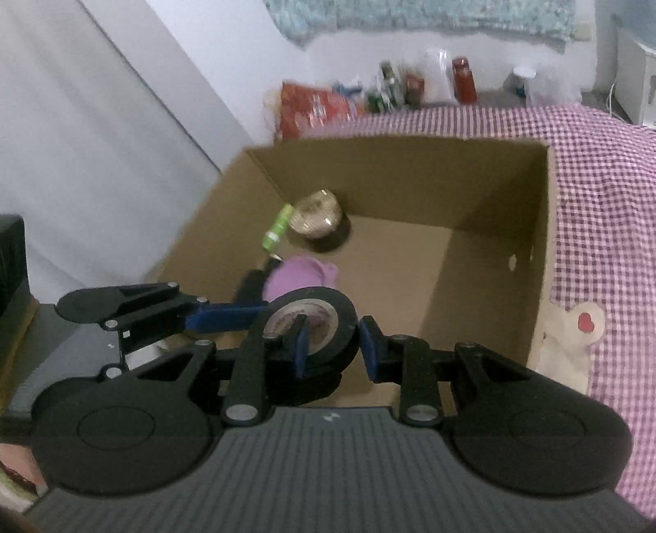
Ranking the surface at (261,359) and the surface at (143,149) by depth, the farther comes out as the surface at (143,149).
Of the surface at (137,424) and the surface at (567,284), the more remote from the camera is the surface at (567,284).
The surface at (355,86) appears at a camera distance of 127.8 centimetres.
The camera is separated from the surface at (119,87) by 80.2 centimetres.
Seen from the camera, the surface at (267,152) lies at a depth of 31.4 centimetres.
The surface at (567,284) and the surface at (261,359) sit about 25.1 centimetres from each other.
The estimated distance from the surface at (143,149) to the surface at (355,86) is 96.8 centimetres.
